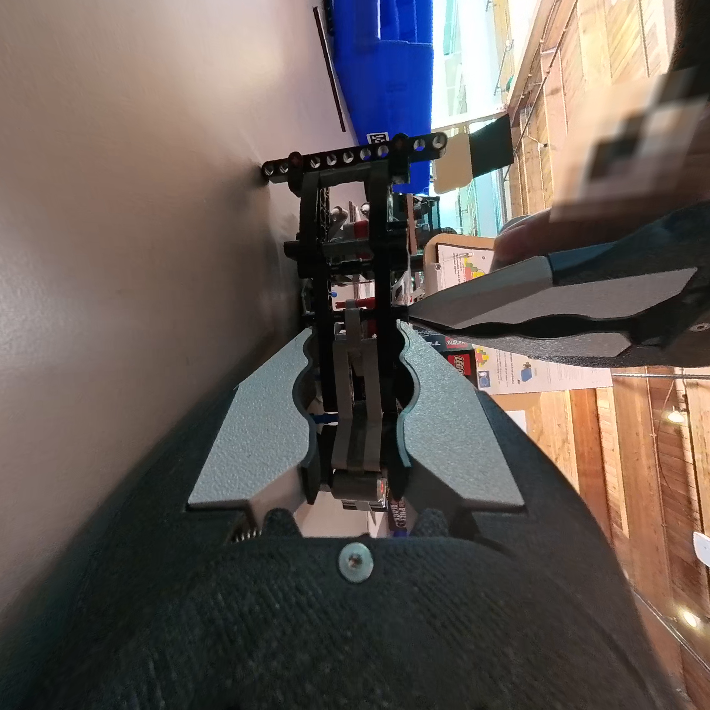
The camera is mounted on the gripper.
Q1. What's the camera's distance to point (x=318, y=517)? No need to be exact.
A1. Roughly 19 cm.

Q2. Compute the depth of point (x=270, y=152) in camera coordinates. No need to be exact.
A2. Depth: 16 cm.

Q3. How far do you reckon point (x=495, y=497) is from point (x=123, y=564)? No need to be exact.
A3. Around 7 cm.

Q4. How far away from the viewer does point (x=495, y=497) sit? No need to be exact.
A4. It's about 6 cm away.

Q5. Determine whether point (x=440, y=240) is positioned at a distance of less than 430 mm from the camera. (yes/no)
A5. No.

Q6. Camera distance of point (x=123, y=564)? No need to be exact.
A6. 5 cm or so.

